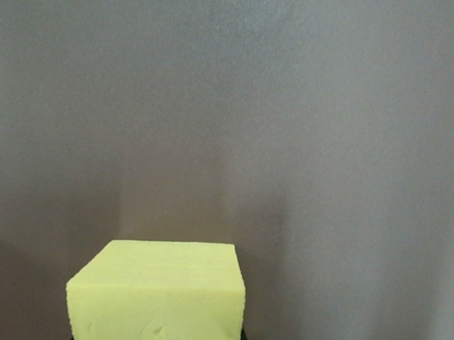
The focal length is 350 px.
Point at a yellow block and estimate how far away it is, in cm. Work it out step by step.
Position in the image: (157, 307)
Opposite edges: (73, 333), (239, 333)
Size in the image = 239 - 73 = 166 px
True size ≈ 5.9 cm
Distance from the camera = focal length × true size / size in the image = 350 × 5.9 / 166 = 12.4 cm
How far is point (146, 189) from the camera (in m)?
0.171
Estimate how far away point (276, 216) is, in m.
0.169
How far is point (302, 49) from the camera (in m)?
0.156
